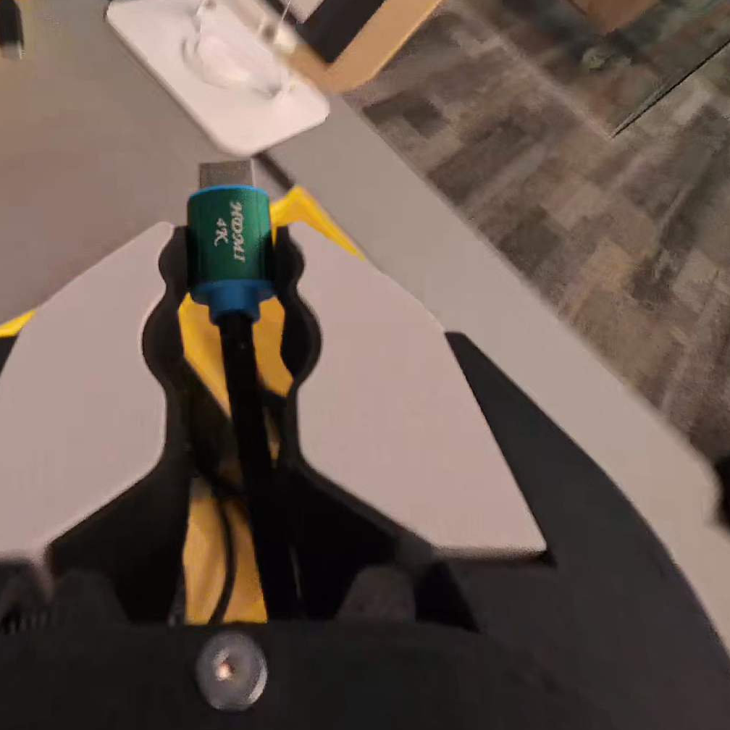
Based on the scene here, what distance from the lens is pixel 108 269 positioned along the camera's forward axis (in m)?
0.102

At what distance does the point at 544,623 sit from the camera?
6.8 cm

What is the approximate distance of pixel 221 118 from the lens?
1.740 feet

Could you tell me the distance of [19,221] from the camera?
1.264 ft

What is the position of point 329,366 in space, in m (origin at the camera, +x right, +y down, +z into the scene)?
(-0.006, 0.000, 0.091)

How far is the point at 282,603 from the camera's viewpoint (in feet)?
0.365

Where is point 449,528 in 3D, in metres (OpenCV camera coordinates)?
(0.008, 0.018, 0.073)

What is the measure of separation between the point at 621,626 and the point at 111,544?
0.176ft

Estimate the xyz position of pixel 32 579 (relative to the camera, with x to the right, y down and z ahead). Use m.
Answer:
(-0.036, 0.023, 0.061)

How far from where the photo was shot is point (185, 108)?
51.6 centimetres

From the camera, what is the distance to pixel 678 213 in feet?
8.579

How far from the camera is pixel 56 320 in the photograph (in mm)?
89

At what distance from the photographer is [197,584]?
36.4 centimetres
